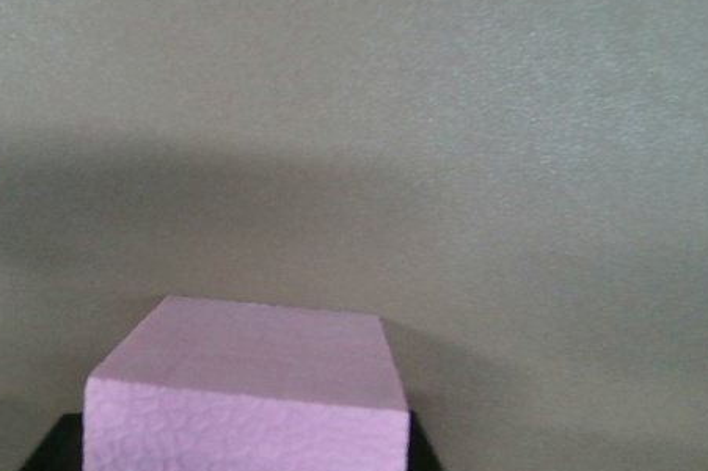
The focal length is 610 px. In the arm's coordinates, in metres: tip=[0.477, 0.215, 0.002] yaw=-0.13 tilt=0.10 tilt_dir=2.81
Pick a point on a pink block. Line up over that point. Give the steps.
Pink block: at (247, 426)
Going straight down, the gripper lands at: (240, 429)
Offset right in the image ≈ 0.010 m
Offset up in the image ≈ 0.025 m
Image right, in the arm's axes = (cos(yaw), sin(yaw)) = (cos(-0.13), sin(-0.13)) = (0.992, -0.130)
Image up, in the arm's axes = (-sin(yaw), cos(yaw)) = (0.130, 0.992)
Move = offset right × image right + offset up × image up = 0.010 × (0.992, -0.130) + 0.025 × (0.130, 0.992) = (0.013, 0.024) m
Target = tip + move = (0.477, 0.215) + (0.013, 0.024) = (0.490, 0.239) m
Length of the move = √(0.013² + 0.024²) = 0.027 m
Lined up before the move (within 0.02 m)? 0.027 ≥ 0.02, so no
